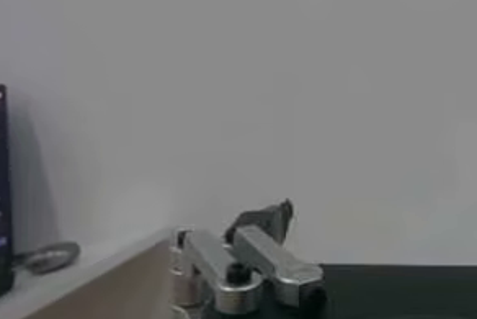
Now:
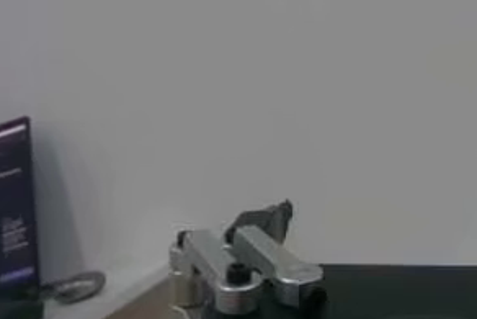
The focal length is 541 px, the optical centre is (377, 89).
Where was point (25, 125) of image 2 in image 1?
[1, 93]
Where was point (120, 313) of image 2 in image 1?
[95, 286]
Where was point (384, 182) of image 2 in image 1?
[367, 161]
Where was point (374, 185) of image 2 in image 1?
[357, 164]
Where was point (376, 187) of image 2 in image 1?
[358, 165]
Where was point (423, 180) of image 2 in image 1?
[406, 160]
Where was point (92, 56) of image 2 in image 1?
[72, 25]
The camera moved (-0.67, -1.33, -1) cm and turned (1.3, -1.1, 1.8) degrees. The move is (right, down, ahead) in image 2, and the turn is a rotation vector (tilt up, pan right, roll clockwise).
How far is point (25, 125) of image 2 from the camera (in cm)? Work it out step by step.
Same point in image 1: (1, 93)
Lens distortion: small
Without the rotation = (1, 93) rotated by (-1.3, 1.1, -1.8) degrees = (16, 117)
Shift in x = 16 - 25 = -9 px, too small to triangulate
Depth by eye ~ 82.9 cm
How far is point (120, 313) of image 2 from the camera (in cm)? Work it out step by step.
Same point in image 1: (95, 286)
Lens distortion: small
Without the rotation = (95, 286) rotated by (-1.3, 1.1, -1.8) degrees = (112, 307)
Shift in x = 112 - 120 = -8 px, too small to triangulate
Depth by eye ~ 81.2 cm
